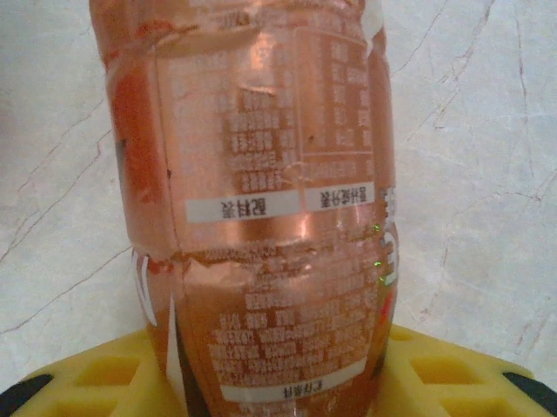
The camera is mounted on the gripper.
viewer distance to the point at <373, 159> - 6.4 centimetres
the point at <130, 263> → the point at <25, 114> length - 5.3 centimetres
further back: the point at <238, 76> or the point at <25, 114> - the point at <25, 114>
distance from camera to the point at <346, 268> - 6.0 centimetres
